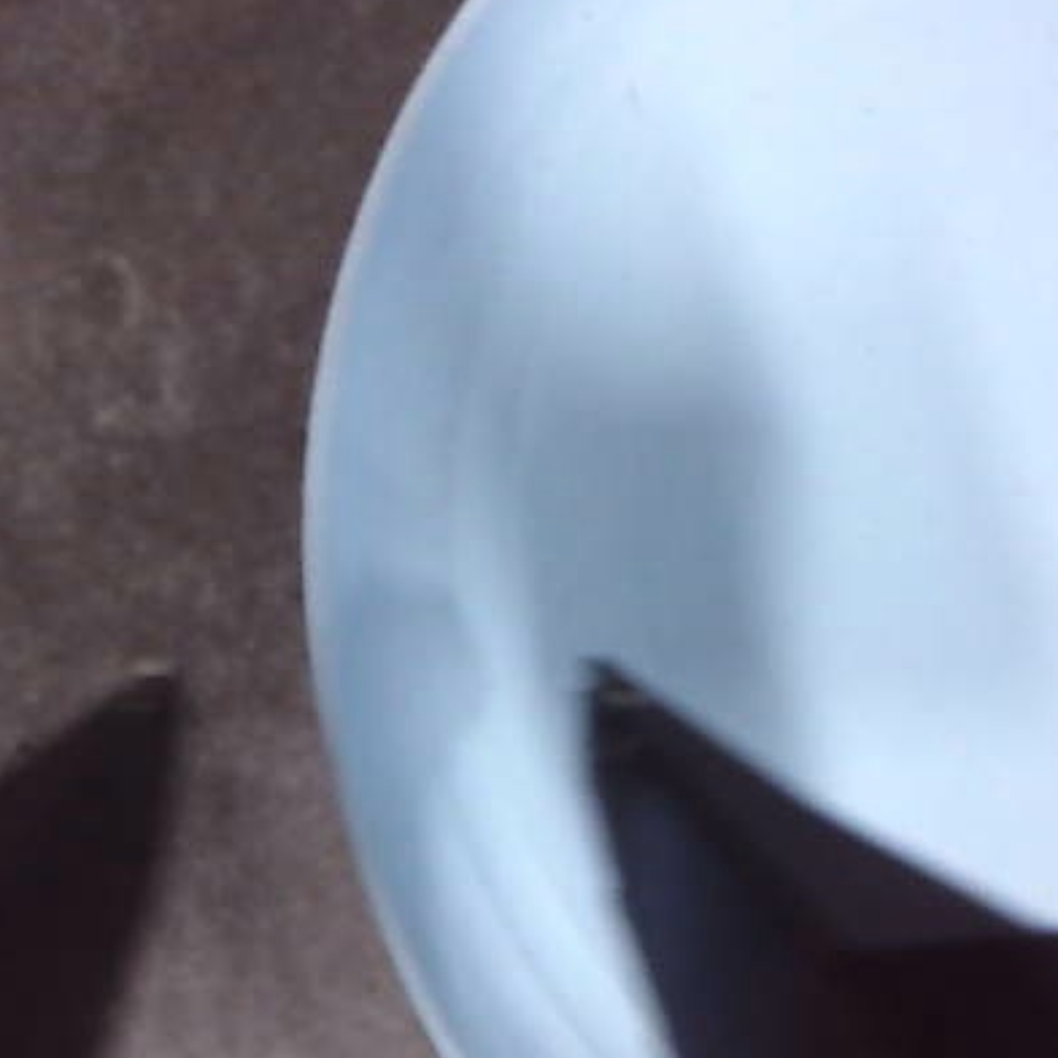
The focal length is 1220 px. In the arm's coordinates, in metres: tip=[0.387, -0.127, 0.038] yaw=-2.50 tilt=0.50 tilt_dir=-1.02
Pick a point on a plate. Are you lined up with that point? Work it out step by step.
Plate: pixel (773, 360)
Going straight down, the gripper lands at: (385, 739)
Error right in the image ≈ 0.052 m
Error up in the image ≈ 0.046 m
Image right, in the arm's axes = (cos(yaw), sin(yaw)) = (cos(-2.50), sin(-2.50)) = (-0.801, -0.598)
Image up, in the arm's axes = (-sin(yaw), cos(yaw)) = (0.598, -0.801)
Move = error right * image right + error up * image up = 0.052 * (-0.801, -0.598) + 0.046 * (0.598, -0.801) = (-0.014, -0.068) m
New position = tip + move = (0.387, -0.127) + (-0.014, -0.068) = (0.373, -0.195) m
Length of the move = sqrt((-0.014)^2 + (-0.068)^2) = 0.069 m
Lined up (within 0.02 m)? 0.069 >= 0.02, so no
